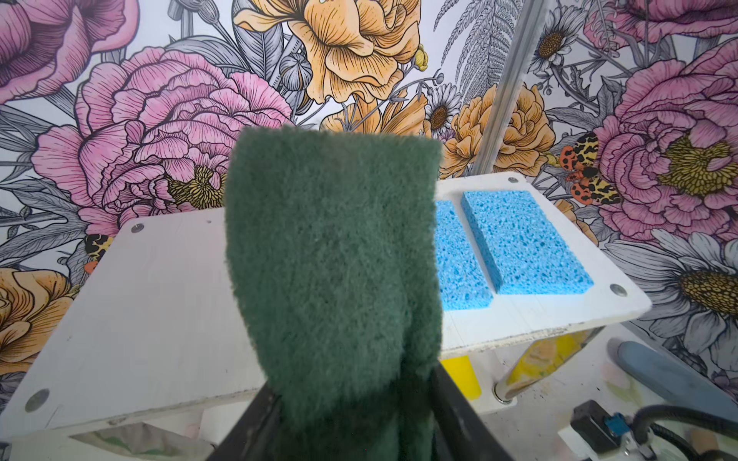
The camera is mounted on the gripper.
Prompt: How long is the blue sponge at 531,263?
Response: about 11.9 cm

